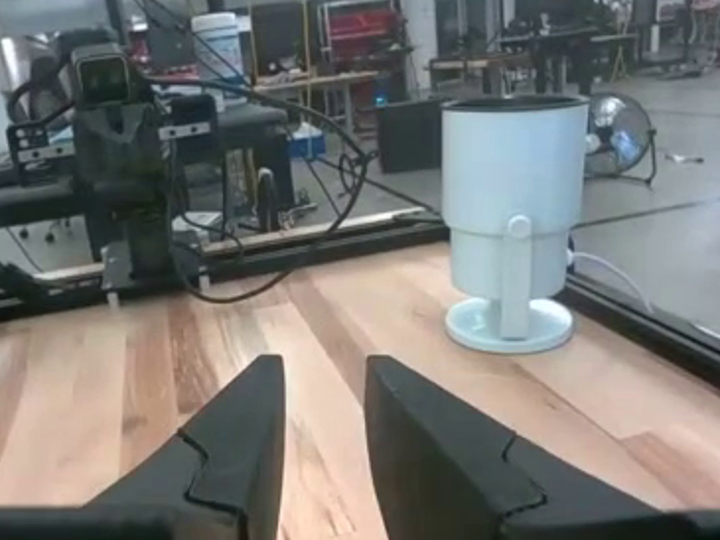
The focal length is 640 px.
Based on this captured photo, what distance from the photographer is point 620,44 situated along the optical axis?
4.620 meters

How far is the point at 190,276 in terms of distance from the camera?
723mm

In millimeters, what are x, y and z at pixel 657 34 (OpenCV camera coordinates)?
(2003, -1612, 4669)

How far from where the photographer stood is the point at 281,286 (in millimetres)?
723

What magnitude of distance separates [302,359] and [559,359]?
20.4 centimetres

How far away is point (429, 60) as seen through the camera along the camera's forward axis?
14.735 ft

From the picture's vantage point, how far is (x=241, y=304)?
0.679 meters

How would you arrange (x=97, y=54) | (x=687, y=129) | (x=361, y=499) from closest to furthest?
(x=361, y=499)
(x=97, y=54)
(x=687, y=129)

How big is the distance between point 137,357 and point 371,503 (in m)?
0.299

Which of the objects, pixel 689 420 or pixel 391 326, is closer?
pixel 689 420

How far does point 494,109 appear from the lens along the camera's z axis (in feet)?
1.646

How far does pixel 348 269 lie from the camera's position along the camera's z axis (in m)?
0.764

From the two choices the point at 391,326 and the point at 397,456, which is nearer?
the point at 397,456

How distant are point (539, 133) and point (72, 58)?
40.4 centimetres

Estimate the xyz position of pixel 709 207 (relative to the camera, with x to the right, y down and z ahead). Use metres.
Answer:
(1.970, -0.356, 3.963)

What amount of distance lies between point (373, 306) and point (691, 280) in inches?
110.32

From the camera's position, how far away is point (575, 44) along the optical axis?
179.50 inches

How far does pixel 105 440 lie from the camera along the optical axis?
0.444m

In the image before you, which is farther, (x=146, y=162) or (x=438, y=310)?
(x=438, y=310)

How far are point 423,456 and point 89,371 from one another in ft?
1.776

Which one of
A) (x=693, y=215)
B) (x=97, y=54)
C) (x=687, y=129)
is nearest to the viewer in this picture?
(x=97, y=54)

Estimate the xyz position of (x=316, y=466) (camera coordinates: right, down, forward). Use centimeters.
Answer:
(-2.9, 12.5, 40.6)

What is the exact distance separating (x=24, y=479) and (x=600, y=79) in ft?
16.066
